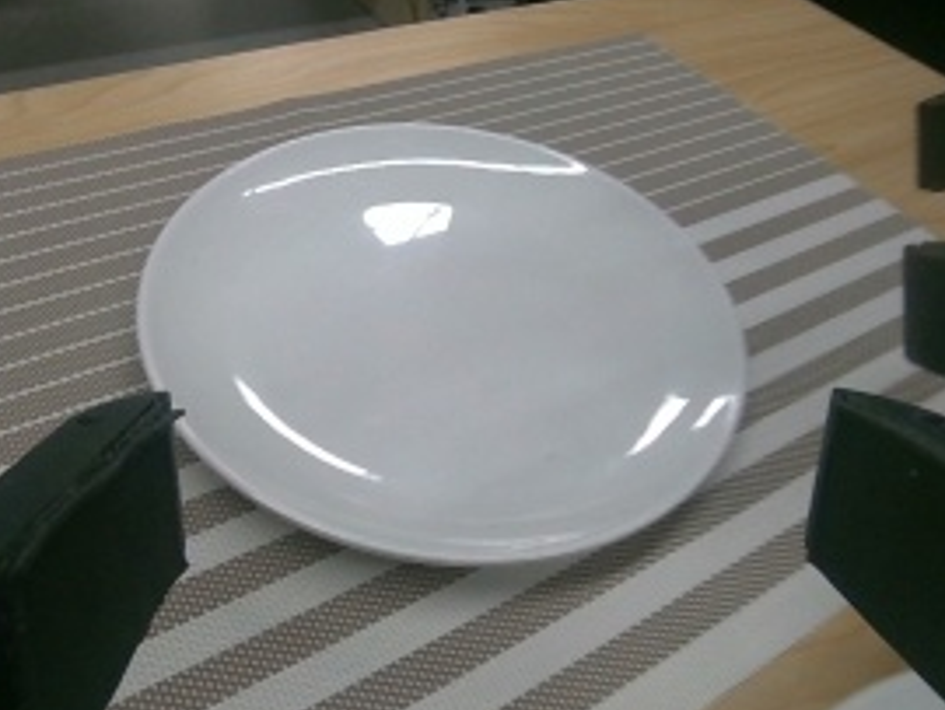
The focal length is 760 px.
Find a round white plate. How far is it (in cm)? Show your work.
Pixel: (442, 341)
Edge pixels: (141, 344), (740, 344)
Apparent size = 740 - 141 = 599 px
True size: about 19.4 cm
Distance = focal length * true size / apparent size = 760 * 19.4 / 599 = 24.6 cm
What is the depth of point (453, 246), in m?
0.293
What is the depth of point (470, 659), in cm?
19.5
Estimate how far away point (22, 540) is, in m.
0.065
